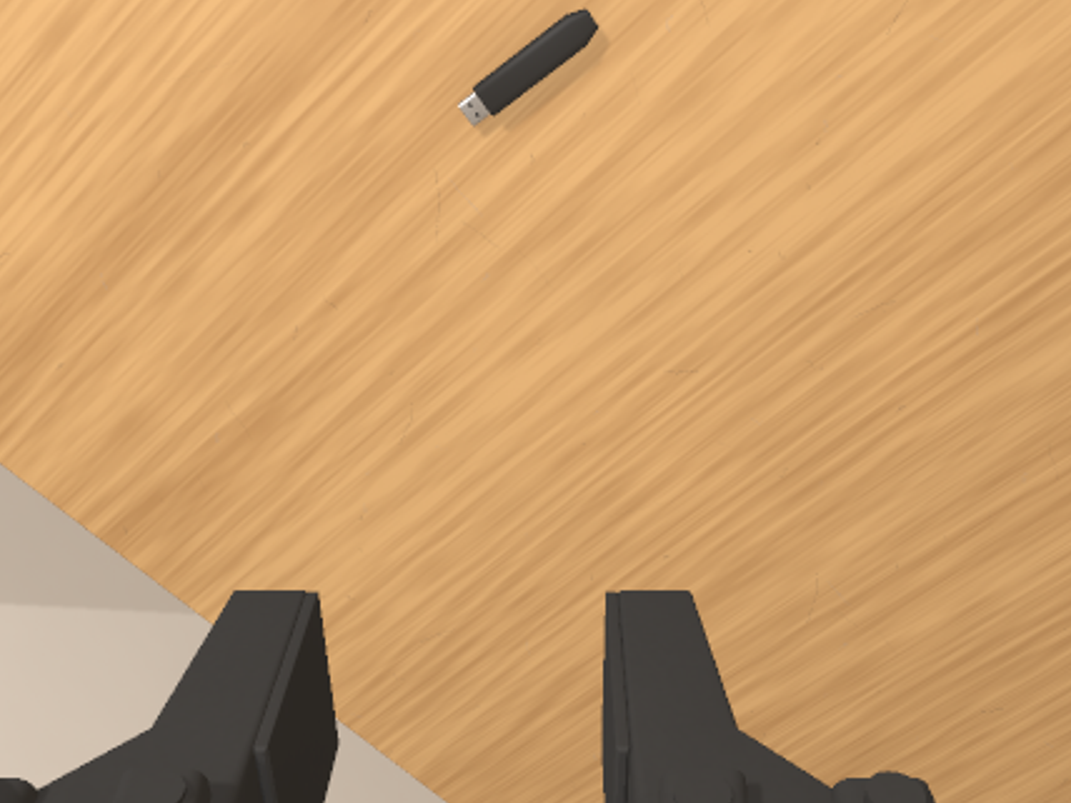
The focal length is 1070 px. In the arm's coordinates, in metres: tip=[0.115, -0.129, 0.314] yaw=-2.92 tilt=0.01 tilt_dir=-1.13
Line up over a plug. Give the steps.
Plug: pixel (529, 66)
Going straight down, the gripper lands at: (528, 140)
Error right in the picture ~ 0.001 m
Error up in the picture ~ 0.023 m
Picture right, in the arm's axes = (cos(yaw), sin(yaw)) = (cos(-2.92), sin(-2.92)) = (-0.976, -0.220)
Picture up, in the arm's axes = (-sin(yaw), cos(yaw)) = (0.220, -0.976)
Move = error right * picture right + error up * picture up = 0.001 * (-0.976, -0.220) + 0.023 * (0.220, -0.976) = (0.004, -0.023) m
New position = tip + move = (0.115, -0.129) + (0.004, -0.023) = (0.119, -0.152) m
Distance to move = sqrt(0.004**2 + (-0.023)**2) = 0.023 m
Lined up before the move (within 0.02 m)? 0.023 >= 0.02, so no
